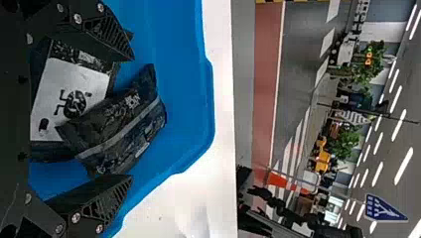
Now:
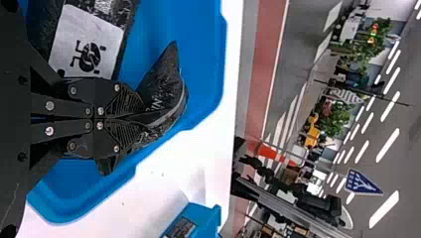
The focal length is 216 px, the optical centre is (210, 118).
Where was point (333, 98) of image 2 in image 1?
[339, 120]
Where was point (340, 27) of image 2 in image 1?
[335, 52]
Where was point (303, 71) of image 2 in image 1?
[305, 96]
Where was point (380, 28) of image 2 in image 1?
[375, 50]
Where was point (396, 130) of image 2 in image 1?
[410, 149]
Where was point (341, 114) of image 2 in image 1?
[349, 136]
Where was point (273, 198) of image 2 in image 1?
[288, 232]
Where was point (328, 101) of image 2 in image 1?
[334, 123]
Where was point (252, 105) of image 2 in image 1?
[257, 133]
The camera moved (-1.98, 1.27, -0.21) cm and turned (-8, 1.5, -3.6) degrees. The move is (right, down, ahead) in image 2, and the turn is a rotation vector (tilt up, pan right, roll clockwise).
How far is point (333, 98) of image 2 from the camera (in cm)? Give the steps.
Same point in image 1: (339, 120)
Lens distortion: small
Without the rotation = (339, 120) rotated by (8, -1.5, 3.6) degrees = (333, 98)
Shift in x = 333 - 333 = 0 px, too small to triangulate
Estimated depth ≈ 1070.0 cm
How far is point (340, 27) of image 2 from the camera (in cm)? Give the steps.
Same point in image 1: (335, 52)
Lens distortion: small
Without the rotation = (335, 52) rotated by (8, -1.5, 3.6) degrees = (339, 27)
Shift in x = 339 - 340 = -1 px, too small to triangulate
Estimated depth ≈ 784.4 cm
